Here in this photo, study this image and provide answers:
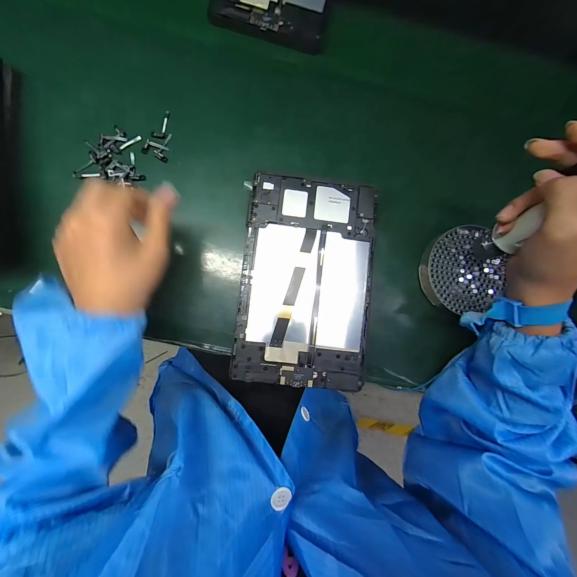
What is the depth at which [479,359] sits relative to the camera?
0.277m

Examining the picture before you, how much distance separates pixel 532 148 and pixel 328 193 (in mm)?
182

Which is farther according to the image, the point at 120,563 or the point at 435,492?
the point at 435,492

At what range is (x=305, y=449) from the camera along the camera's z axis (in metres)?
0.311

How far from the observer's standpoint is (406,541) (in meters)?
0.228

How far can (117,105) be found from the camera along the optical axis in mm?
323

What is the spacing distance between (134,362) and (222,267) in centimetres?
13.9

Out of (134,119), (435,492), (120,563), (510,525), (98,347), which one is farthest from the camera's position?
(134,119)

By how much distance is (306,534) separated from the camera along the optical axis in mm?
216

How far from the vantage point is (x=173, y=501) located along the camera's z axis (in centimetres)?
20.4

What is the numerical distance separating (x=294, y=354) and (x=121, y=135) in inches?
13.48

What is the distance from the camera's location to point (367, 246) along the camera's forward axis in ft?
1.007

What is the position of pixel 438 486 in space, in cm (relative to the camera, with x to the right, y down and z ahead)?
(16.7, 22.1, 28.8)

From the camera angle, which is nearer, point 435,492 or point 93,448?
point 93,448

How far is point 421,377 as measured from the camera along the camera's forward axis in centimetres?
33.7

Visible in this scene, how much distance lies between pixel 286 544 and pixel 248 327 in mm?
190

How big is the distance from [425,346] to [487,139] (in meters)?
0.305

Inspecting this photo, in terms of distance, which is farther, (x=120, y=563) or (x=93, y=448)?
(x=93, y=448)

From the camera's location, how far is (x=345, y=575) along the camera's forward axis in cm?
17.8

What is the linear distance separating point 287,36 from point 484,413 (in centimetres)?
50.5

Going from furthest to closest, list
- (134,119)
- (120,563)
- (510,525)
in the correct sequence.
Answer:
(134,119) > (510,525) > (120,563)

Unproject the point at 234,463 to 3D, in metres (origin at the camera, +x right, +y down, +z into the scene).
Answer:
(-0.055, 0.177, 0.262)

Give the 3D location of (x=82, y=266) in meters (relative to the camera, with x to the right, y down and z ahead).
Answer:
(-0.170, -0.018, 0.213)
